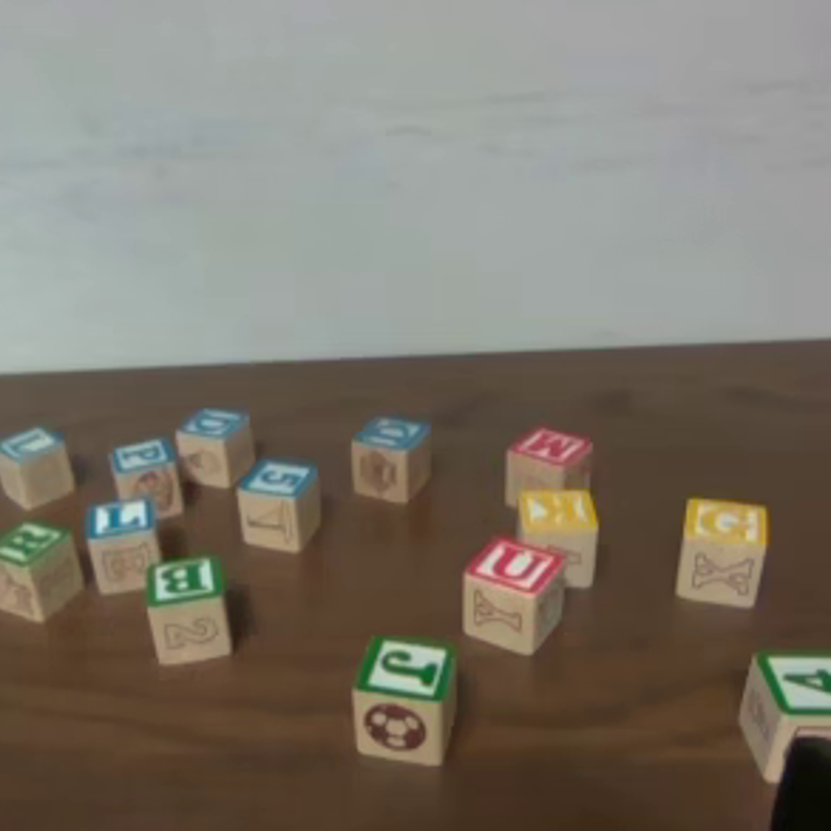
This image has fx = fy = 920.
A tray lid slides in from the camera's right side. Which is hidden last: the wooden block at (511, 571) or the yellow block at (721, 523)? the wooden block
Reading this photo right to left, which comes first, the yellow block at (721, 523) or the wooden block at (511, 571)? the yellow block
